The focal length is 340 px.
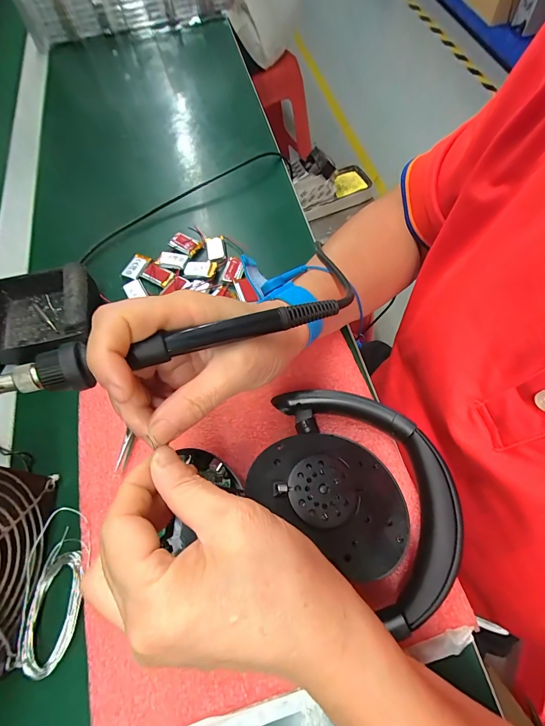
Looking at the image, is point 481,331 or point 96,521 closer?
point 481,331

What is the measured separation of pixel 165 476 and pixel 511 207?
0.241 m

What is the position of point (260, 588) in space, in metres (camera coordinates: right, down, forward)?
(-0.004, 0.083, 0.120)

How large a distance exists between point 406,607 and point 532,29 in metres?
2.474

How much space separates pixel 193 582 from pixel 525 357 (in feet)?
0.644

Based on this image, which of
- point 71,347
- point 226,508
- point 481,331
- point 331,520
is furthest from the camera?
point 481,331

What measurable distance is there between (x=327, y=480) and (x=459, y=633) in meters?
0.124

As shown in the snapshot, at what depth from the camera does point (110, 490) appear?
25.2 centimetres

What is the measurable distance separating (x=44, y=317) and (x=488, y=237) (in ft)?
1.228

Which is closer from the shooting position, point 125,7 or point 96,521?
point 96,521

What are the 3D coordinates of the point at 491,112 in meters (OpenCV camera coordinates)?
(0.138, -0.157, 0.217)

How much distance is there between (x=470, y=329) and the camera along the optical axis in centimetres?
21.6

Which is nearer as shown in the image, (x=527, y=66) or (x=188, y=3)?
(x=527, y=66)

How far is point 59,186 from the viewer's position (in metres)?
0.894

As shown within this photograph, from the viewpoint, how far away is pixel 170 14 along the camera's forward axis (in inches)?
26.45

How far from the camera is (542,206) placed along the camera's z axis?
0.581ft

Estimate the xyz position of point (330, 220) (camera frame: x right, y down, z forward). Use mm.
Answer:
(104, -248, 606)

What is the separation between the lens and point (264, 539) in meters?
0.132

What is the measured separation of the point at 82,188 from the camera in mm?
913

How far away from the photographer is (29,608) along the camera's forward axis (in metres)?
0.224

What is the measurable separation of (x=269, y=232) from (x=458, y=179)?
8.76 inches

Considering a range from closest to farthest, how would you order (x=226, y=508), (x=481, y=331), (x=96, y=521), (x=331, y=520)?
(x=226, y=508)
(x=331, y=520)
(x=481, y=331)
(x=96, y=521)

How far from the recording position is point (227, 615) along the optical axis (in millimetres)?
114
